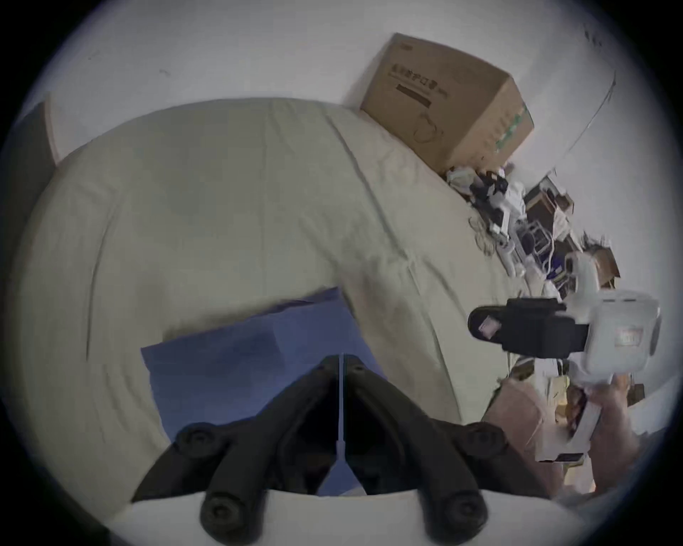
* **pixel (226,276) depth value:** 21.2 cm
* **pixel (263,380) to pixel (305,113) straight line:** 76.4 cm
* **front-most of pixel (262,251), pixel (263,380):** pixel (263,380)
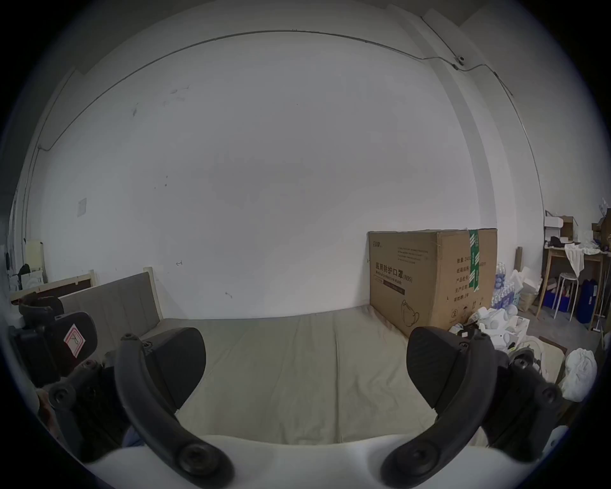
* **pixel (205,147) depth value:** 97.6 cm
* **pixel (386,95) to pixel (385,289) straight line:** 154.3 cm
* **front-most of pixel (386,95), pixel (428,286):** pixel (428,286)
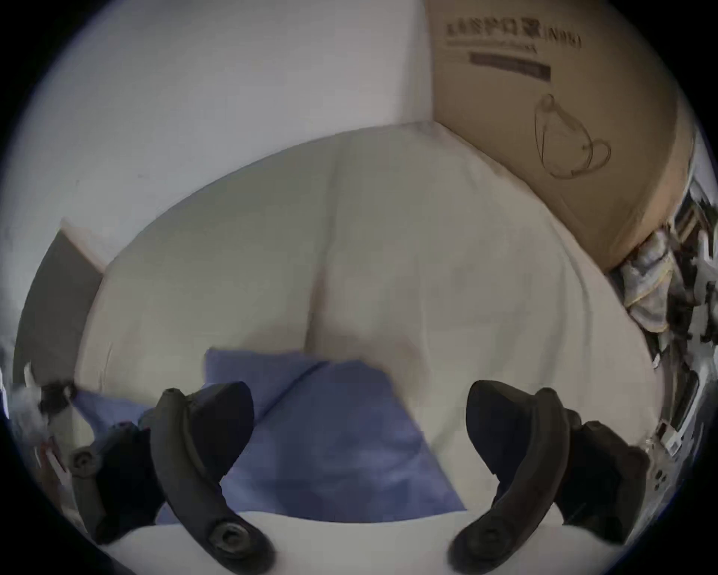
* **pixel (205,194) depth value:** 41.3 cm
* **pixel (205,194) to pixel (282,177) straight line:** 25.4 cm
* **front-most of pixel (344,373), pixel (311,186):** pixel (344,373)
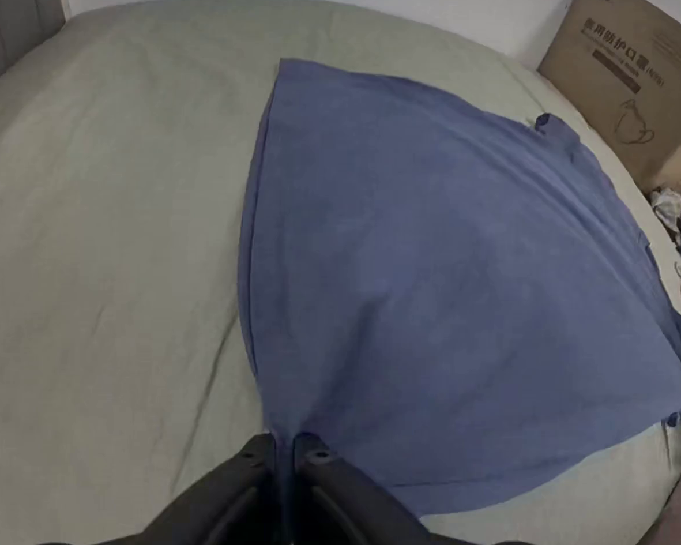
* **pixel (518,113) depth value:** 52.1 cm
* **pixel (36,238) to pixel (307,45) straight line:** 46.8 cm
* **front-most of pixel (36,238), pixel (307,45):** pixel (36,238)
